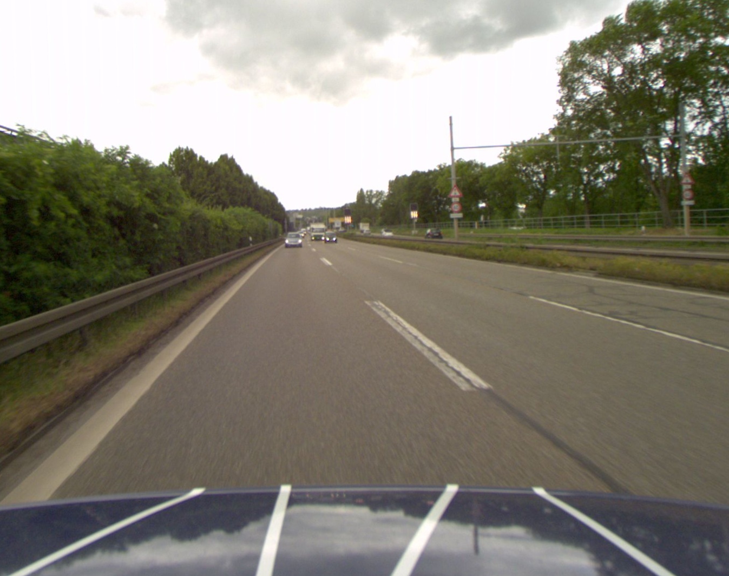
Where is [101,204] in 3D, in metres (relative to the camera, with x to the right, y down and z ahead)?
(-4.53, -1.42, 7.71)

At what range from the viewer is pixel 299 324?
8867mm

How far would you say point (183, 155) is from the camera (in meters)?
44.2

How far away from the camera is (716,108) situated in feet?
132

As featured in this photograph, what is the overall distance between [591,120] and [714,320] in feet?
120

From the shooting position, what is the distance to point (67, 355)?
214 inches

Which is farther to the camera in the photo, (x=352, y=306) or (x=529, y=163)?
(x=529, y=163)

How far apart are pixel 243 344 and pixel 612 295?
8.33 meters

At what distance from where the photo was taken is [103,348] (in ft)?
20.4

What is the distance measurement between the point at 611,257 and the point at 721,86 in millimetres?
29910

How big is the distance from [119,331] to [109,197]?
9.38 ft

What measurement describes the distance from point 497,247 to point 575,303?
13250 millimetres

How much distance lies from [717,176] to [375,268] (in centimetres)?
3538

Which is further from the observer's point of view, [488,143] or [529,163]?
[529,163]

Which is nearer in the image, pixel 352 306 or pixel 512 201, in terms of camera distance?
pixel 352 306

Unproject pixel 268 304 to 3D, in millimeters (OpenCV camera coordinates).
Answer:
(-2329, 368, 11288)

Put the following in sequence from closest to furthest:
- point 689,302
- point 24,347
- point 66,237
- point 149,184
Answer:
point 24,347
point 66,237
point 149,184
point 689,302

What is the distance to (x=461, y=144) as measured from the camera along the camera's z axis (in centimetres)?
3008

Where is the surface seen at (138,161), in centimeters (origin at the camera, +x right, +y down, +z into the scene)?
(-505, -278, 1002)

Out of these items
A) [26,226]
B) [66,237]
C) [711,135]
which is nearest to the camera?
[26,226]

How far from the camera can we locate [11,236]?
207 inches

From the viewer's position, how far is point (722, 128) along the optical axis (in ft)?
124

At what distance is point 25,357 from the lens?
4.30m
